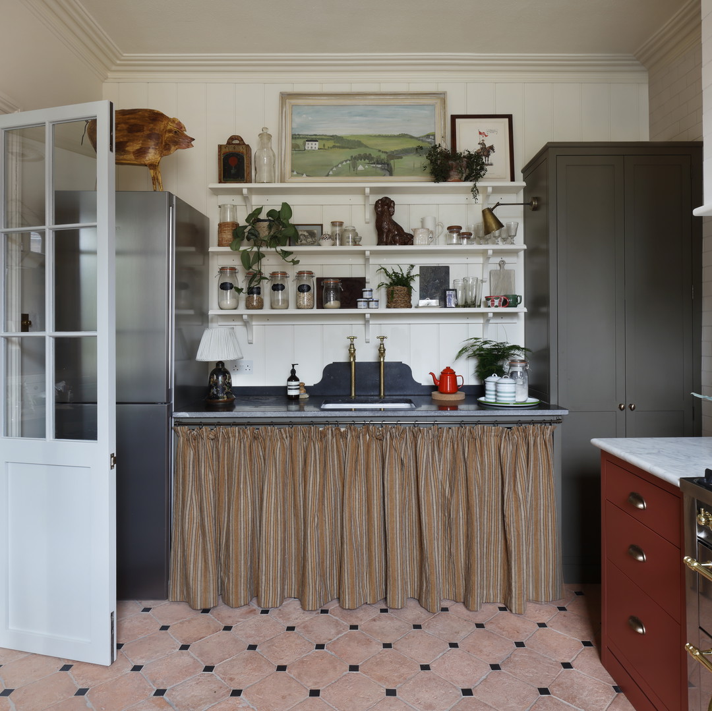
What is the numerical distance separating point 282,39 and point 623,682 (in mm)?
3624

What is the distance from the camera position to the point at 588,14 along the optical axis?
273 cm

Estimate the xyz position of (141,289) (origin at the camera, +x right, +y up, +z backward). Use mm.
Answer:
(-1098, 337, -2512)

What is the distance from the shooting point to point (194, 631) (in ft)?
7.58

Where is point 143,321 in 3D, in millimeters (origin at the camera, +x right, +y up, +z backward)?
(-1089, 172, -2514)

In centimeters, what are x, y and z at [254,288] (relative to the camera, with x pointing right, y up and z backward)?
(-62, 41, -300)

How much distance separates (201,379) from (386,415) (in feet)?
4.01

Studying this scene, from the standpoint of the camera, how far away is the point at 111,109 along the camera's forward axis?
2051 millimetres

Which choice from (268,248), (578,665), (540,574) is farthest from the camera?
(268,248)

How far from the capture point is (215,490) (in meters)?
2.53

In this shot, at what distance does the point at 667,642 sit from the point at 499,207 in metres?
2.47

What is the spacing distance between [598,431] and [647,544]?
1.16 meters

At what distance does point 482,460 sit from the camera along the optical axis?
2.49 metres

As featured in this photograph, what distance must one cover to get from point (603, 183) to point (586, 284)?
1.87 feet

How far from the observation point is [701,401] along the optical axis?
2.70 m

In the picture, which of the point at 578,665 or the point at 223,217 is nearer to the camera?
the point at 578,665

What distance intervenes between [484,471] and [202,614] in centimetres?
159

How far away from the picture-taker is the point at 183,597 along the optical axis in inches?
100

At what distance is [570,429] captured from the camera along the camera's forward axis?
9.03 ft

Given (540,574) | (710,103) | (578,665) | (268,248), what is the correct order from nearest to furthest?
(710,103) → (578,665) → (540,574) → (268,248)

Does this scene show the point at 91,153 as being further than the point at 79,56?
No

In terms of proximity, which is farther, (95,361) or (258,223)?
(258,223)

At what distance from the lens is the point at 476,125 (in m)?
3.19
